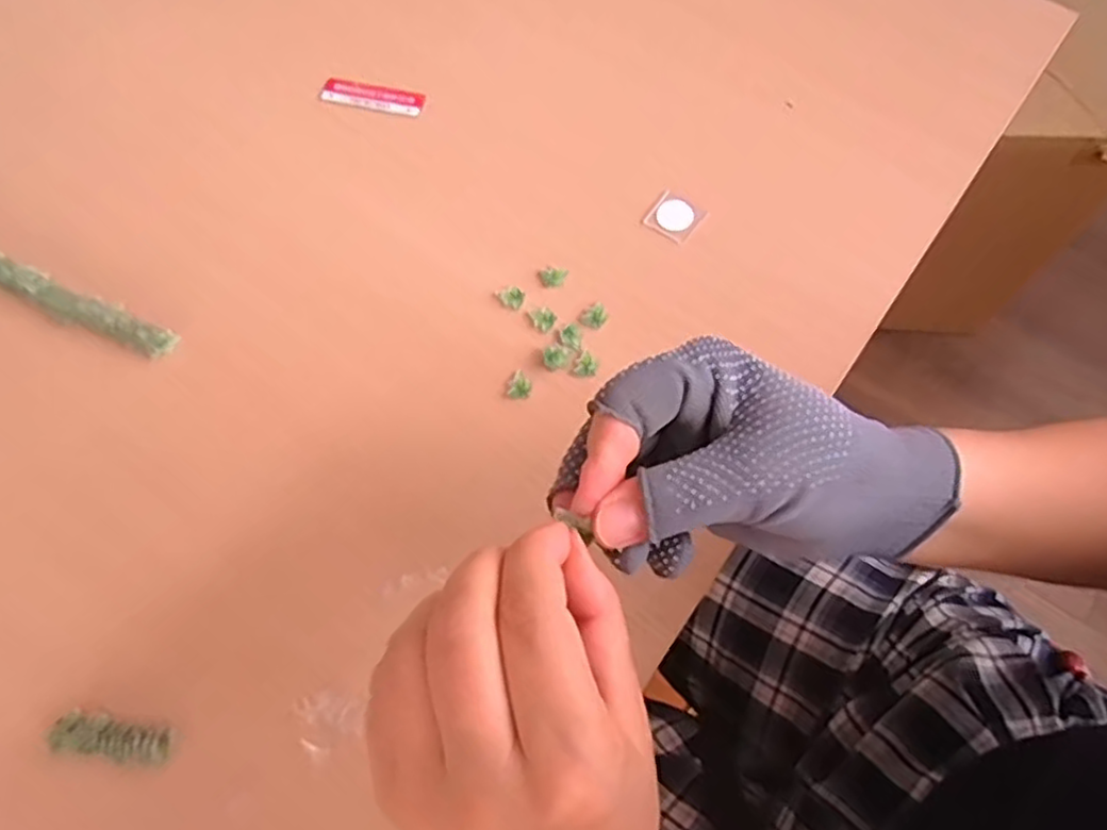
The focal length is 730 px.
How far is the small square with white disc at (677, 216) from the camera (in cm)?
45.8
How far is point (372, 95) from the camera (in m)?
0.495
